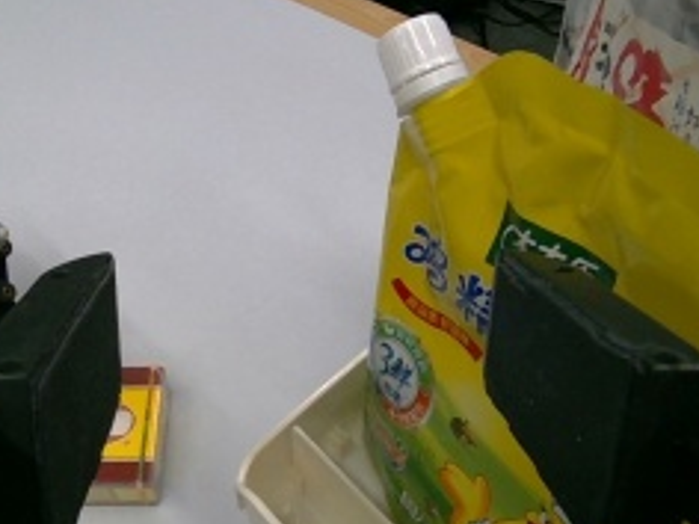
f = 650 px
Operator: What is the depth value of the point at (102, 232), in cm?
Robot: 38.6 cm
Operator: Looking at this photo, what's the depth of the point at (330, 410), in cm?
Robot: 28.0 cm
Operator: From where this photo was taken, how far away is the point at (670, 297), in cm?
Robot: 13.6 cm
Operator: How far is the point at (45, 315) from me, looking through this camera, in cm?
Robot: 7.6 cm
